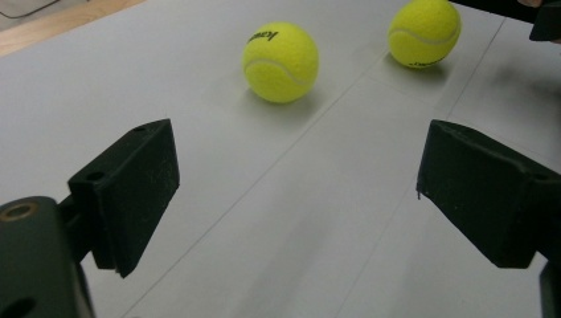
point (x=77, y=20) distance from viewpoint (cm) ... 38
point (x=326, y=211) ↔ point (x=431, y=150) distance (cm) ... 13
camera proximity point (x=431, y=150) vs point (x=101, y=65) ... point (x=431, y=150)
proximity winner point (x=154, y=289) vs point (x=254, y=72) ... point (x=154, y=289)
